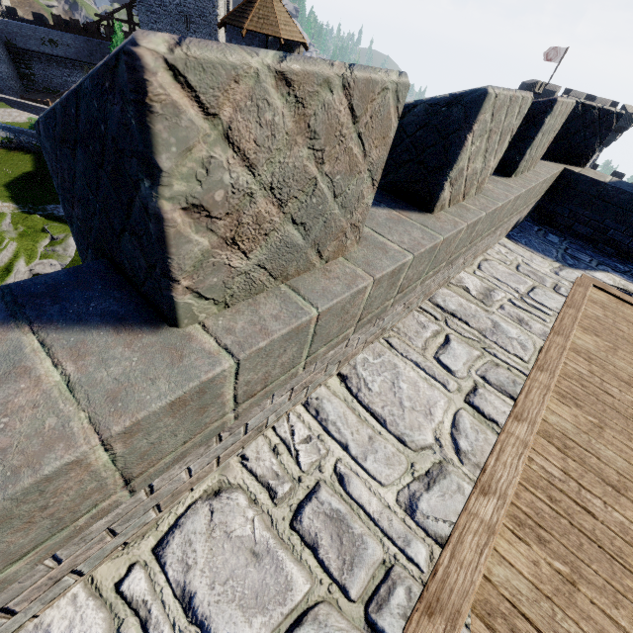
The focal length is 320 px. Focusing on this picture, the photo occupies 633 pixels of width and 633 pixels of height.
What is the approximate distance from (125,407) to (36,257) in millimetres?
27803

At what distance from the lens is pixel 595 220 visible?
604cm

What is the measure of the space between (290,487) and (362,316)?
1202 mm

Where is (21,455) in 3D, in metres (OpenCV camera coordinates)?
(-0.87, 0.41, 0.93)

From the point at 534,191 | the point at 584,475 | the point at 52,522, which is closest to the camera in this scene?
the point at 52,522

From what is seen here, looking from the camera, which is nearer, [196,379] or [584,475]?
[196,379]

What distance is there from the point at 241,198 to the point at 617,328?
5.15 meters

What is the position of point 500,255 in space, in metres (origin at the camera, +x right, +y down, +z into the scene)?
(2.93, -0.97, 5.03)

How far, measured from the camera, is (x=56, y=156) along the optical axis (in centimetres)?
149

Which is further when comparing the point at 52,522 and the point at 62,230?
the point at 62,230

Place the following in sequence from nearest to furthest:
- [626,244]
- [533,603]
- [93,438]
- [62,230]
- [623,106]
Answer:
[93,438] < [533,603] < [626,244] < [62,230] < [623,106]

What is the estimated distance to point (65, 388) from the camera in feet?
3.63

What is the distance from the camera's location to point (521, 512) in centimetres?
214

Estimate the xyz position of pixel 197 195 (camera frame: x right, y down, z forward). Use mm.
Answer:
(-402, -408, 1066)

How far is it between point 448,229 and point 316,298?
5.50 ft

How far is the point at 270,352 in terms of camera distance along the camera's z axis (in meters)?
1.52

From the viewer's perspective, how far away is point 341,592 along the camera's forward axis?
1.65 metres

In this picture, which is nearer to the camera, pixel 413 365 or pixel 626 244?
pixel 413 365

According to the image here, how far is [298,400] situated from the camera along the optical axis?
7.62 ft

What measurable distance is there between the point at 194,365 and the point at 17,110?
5067 centimetres

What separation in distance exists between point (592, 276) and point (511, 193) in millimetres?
2505

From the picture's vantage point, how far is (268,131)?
44.2 inches

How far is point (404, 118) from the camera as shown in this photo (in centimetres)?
275
